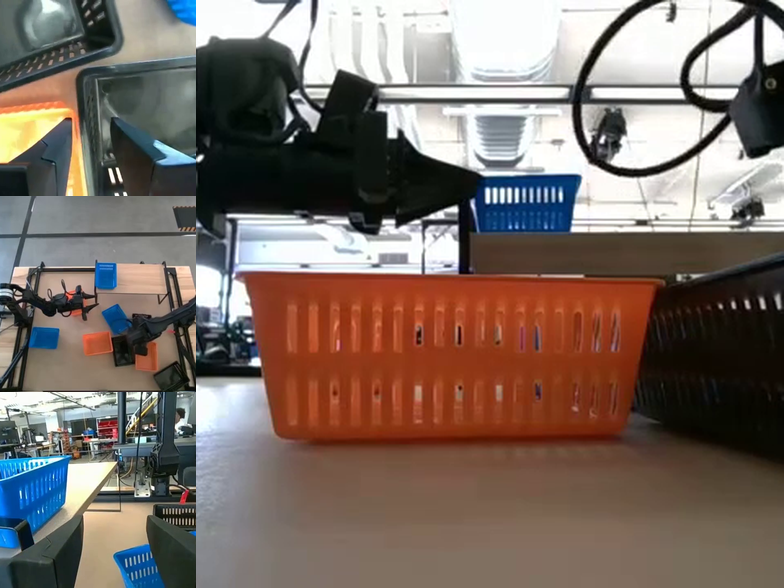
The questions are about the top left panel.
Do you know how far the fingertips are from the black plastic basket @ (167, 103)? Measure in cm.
About 9.0cm straight-line.
